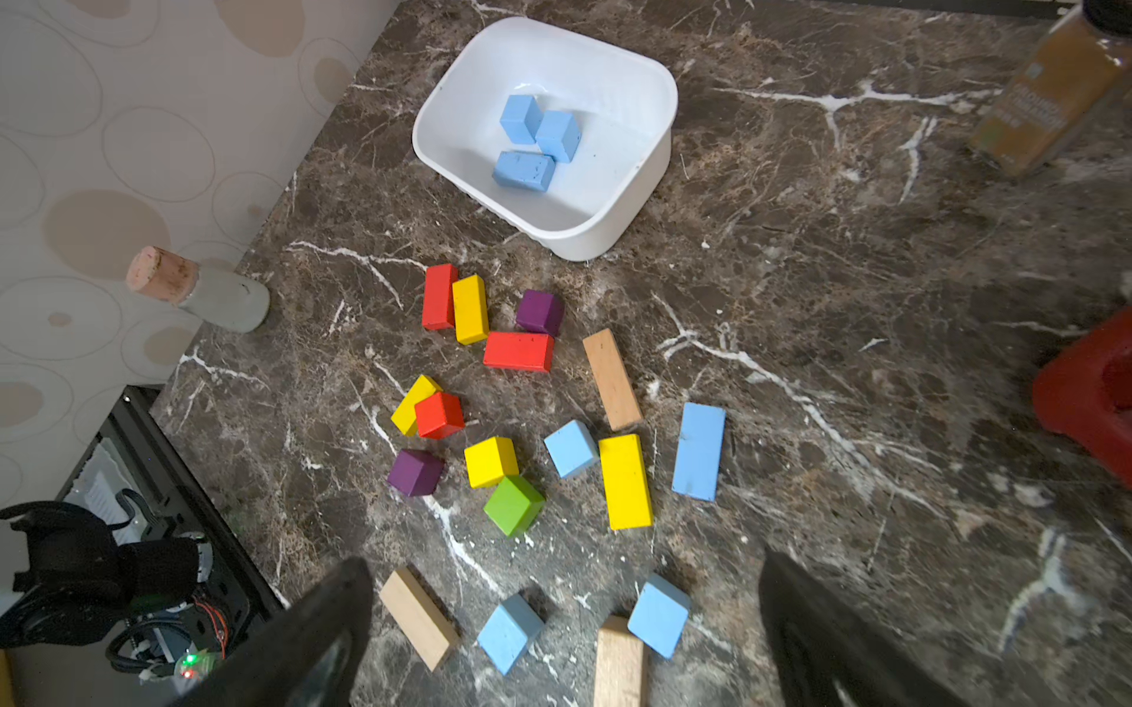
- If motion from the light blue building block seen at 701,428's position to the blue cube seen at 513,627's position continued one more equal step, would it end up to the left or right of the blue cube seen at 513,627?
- left
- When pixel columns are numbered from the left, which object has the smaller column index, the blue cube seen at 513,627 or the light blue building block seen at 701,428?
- the blue cube
